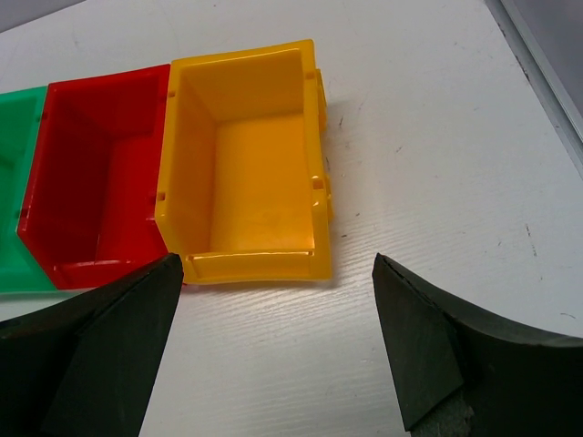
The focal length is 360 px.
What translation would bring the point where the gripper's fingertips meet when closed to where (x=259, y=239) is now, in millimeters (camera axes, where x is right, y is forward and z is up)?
(-22, 166, 3)

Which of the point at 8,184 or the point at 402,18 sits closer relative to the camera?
the point at 402,18

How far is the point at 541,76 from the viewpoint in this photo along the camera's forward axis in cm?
31.3

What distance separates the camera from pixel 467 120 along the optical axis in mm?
310

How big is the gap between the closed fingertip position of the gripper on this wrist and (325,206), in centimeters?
9.6

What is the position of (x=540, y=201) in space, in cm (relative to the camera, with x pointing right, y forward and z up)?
(19.6, 27.8, 1.8)

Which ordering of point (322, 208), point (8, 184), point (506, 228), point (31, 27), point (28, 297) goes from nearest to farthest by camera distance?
point (322, 208)
point (506, 228)
point (28, 297)
point (8, 184)
point (31, 27)

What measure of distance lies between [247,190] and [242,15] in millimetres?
216

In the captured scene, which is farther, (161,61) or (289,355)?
(161,61)

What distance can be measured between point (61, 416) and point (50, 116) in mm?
311

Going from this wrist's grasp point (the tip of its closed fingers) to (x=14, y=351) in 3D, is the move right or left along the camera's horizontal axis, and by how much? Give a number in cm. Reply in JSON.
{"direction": "left", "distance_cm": 4.1}

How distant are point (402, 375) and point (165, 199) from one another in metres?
0.203

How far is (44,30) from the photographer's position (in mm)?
463

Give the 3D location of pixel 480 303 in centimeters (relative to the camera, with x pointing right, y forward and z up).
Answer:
(14.2, 26.6, -6.0)

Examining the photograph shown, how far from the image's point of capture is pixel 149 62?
408 mm

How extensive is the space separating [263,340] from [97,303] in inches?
8.48

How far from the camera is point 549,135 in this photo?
0.292 m

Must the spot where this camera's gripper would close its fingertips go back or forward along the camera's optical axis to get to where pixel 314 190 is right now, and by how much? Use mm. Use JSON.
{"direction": "forward", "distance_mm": 87}

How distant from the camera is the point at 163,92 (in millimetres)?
287

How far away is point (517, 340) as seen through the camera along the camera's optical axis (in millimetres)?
63

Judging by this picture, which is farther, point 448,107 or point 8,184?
point 8,184

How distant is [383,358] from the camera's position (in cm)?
26.9

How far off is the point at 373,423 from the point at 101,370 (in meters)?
0.228

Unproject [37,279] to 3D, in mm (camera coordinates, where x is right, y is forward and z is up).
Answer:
(-226, 313, -49)

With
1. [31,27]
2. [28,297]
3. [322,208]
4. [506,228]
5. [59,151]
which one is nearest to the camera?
[322,208]

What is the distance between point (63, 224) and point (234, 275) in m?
0.169

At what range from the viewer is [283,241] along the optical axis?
310 mm
